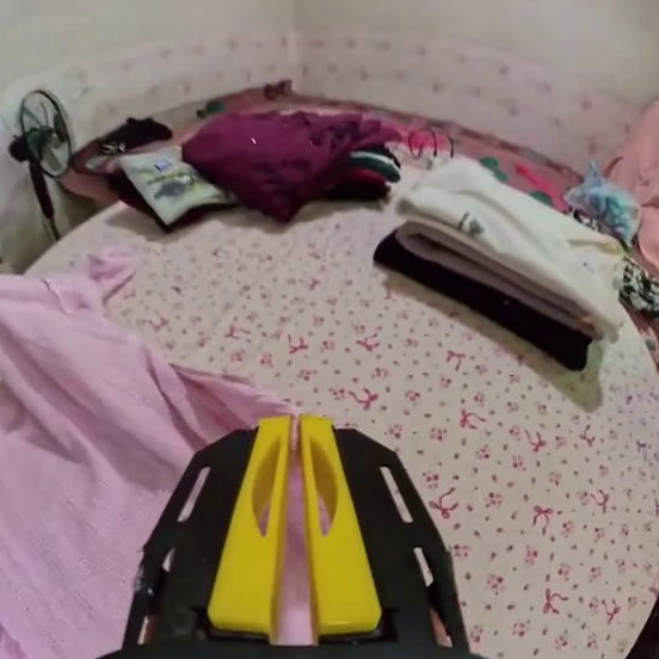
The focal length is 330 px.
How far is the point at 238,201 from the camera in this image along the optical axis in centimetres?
70.0

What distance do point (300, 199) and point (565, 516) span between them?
66.4cm

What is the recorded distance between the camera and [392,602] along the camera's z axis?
2.00 inches

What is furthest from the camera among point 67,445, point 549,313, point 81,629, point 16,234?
point 16,234

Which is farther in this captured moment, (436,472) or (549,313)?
(549,313)

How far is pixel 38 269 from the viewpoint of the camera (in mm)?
606

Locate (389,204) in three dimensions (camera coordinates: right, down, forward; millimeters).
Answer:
(139, -288, 759)

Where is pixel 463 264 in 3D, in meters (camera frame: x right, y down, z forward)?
(0.198, -0.103, 0.488)

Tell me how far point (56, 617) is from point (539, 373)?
2.190ft

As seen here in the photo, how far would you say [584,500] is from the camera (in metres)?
0.300

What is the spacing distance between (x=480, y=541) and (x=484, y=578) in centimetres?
3.7

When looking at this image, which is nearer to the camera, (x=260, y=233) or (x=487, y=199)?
(x=487, y=199)

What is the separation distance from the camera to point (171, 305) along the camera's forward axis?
49.0 cm

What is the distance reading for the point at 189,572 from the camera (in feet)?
0.172

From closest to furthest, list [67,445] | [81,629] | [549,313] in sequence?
[81,629]
[67,445]
[549,313]

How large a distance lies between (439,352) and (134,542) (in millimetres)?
428

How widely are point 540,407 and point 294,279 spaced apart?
1.318ft

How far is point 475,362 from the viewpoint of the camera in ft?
1.427

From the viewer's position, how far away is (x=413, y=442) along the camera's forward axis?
1.125 ft

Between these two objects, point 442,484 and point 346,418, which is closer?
point 442,484

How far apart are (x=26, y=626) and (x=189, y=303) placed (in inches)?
18.97

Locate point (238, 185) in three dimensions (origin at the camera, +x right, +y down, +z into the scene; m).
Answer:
(-0.174, -0.298, 0.649)

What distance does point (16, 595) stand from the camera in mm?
172
